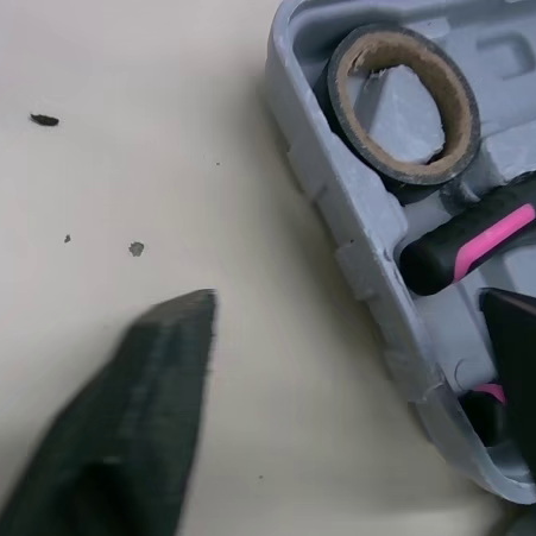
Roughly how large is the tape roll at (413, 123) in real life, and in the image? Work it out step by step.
Physical span ≈ 4.1 cm
Edge pixels: (362, 27), (445, 182)
Span in pixels = sqrt((445 - 362)^2 + (182 - 27)^2) = 176 px
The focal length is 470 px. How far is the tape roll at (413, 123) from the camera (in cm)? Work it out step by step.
Depth = focal length * physical span / span in pixels = 470 * 4.1 / 176 = 10.9 cm
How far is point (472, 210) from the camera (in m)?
0.113
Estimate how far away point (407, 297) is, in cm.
9.8
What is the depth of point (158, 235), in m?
0.100
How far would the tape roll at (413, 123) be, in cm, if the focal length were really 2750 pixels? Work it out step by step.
Depth = focal length * physical span / span in pixels = 2750 * 4.1 / 176 = 64.1 cm
